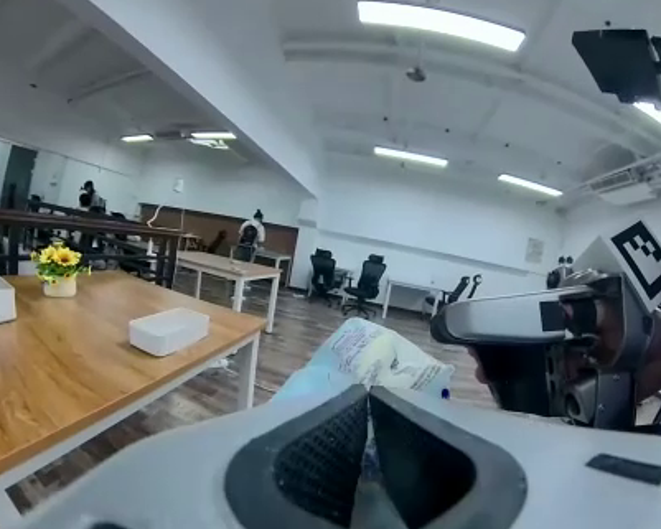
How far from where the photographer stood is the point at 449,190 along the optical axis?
183.48 inches

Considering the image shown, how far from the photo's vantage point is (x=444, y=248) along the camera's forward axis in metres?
4.77

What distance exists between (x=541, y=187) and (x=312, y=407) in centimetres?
493.4

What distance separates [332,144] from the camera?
4.82m

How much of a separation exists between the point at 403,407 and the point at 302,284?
535.4 cm

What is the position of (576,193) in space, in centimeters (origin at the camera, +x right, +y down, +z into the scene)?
(471.4, -141.2, 336.0)

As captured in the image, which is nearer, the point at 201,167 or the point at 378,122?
the point at 378,122

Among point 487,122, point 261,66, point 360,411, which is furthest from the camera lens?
point 487,122

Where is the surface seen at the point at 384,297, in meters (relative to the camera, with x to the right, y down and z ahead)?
(1.068, 0.658, 4.792)

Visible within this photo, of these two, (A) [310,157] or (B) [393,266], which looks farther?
(B) [393,266]

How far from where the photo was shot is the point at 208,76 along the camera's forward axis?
1.75 metres

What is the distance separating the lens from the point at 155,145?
5.64 m

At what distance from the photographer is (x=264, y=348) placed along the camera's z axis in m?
2.44

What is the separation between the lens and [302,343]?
2.75 m

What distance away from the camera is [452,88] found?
2.57 meters

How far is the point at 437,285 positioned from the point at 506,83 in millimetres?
3819

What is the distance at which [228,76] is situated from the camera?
197.2 cm

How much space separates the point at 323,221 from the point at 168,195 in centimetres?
403.2

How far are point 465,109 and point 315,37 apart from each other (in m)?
2.24

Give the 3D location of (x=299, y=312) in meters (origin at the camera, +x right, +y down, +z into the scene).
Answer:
(-0.519, 0.781, 4.036)

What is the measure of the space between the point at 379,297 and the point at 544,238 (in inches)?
157.72

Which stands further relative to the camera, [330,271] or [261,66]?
[330,271]

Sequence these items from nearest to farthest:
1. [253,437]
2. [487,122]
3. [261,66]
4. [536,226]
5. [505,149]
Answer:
[253,437] → [261,66] → [487,122] → [505,149] → [536,226]
